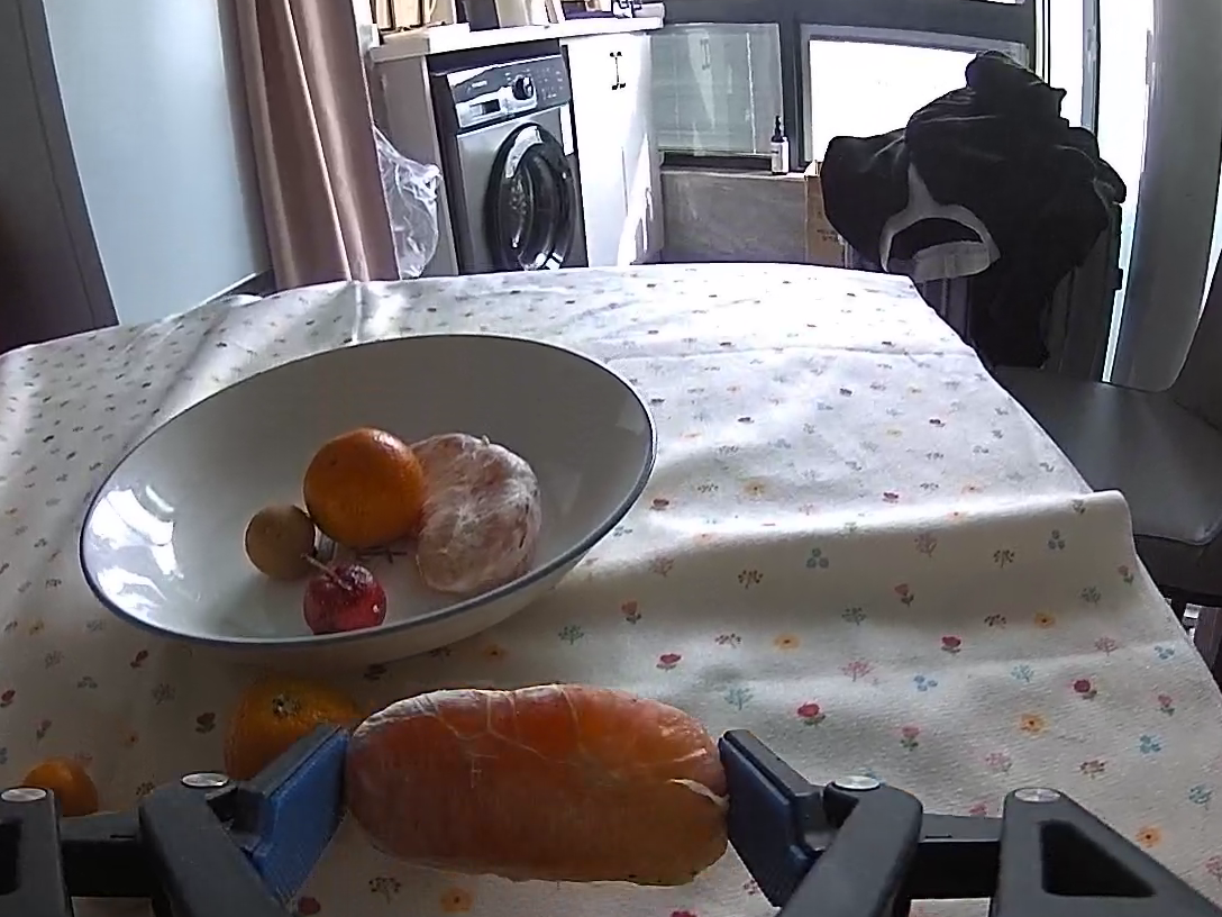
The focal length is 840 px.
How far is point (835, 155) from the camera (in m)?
1.098
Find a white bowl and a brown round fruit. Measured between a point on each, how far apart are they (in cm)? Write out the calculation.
White bowl: at (165, 521), depth ≈ 30.2 cm
Brown round fruit: at (277, 536), depth ≈ 28.1 cm
Offset across the image ≈ 5.4 cm
Depth offset = 30.2 - 28.1 = 2.1 cm
Distance = √(offset across the image² + depth offset²) = √(5.4² + 2.1²) = 5.8 cm
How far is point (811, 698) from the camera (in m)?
0.225
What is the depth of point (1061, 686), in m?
0.212
